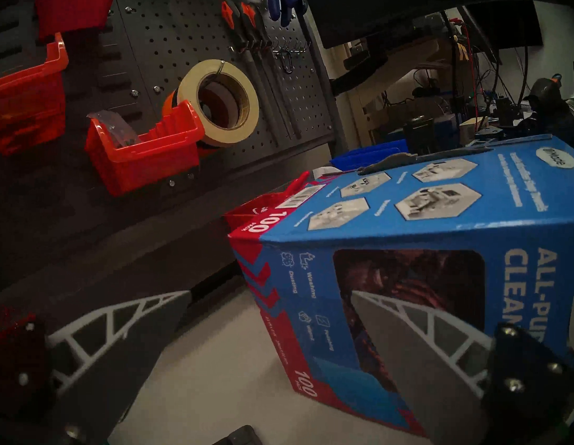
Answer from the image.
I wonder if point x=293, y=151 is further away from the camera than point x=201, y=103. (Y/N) Y
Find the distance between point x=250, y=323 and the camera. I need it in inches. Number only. 15.3
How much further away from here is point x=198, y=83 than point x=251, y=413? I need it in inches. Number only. 2.7
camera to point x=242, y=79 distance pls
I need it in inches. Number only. 13.7
